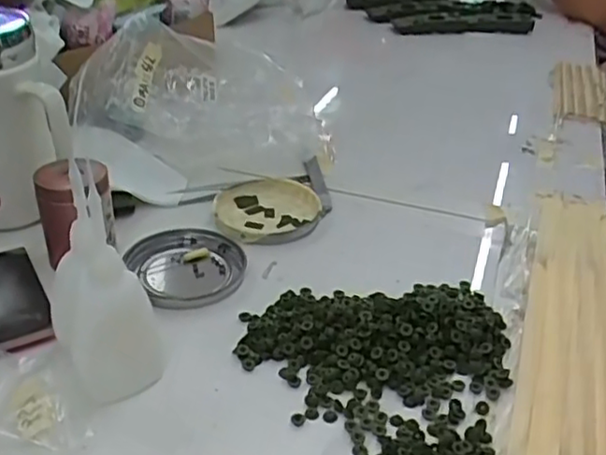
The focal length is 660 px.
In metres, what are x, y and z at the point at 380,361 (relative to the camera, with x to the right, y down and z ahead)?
(0.042, 0.072, 0.357)

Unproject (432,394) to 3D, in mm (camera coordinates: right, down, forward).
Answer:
(68, 88, 349)

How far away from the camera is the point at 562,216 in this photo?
1.699 feet

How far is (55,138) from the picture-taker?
0.434 metres

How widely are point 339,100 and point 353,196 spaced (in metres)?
0.780

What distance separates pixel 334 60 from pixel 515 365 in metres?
0.861

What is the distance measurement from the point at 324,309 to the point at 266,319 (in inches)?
1.43

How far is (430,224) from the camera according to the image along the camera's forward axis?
51.1 centimetres

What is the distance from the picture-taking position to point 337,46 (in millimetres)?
1117

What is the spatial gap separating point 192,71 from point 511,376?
37.1 centimetres

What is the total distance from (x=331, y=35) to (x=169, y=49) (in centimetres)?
57.2

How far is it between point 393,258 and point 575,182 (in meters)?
0.175

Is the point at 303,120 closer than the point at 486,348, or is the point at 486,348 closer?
the point at 486,348

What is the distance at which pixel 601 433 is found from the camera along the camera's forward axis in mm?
323

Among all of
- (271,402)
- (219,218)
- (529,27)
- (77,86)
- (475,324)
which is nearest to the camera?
(271,402)

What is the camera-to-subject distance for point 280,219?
1.631 feet

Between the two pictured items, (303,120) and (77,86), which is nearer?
(77,86)

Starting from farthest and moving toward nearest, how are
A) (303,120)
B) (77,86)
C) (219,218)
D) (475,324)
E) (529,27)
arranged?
1. (529,27)
2. (303,120)
3. (77,86)
4. (219,218)
5. (475,324)

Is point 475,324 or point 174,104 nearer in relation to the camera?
point 475,324

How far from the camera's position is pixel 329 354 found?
360 millimetres

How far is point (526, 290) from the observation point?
432 millimetres

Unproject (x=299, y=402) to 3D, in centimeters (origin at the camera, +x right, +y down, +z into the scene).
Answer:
(-0.2, 9.0, 34.0)

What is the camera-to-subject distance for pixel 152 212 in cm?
50.2
